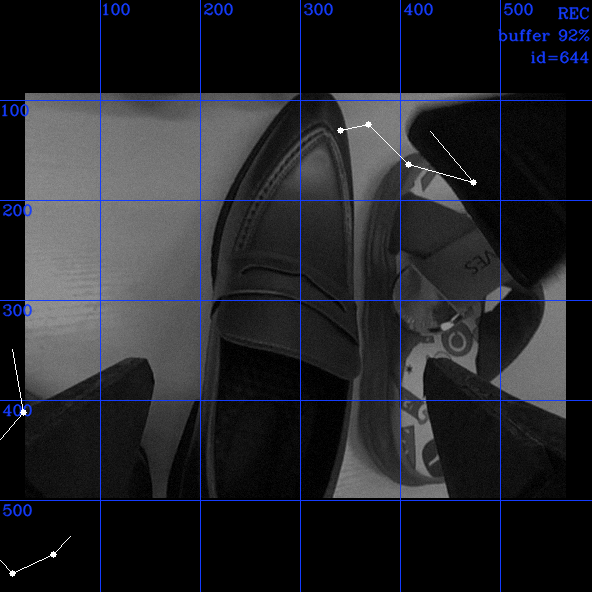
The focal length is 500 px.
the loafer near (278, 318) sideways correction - left 0.8 cm
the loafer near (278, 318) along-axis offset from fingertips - 8.0 cm
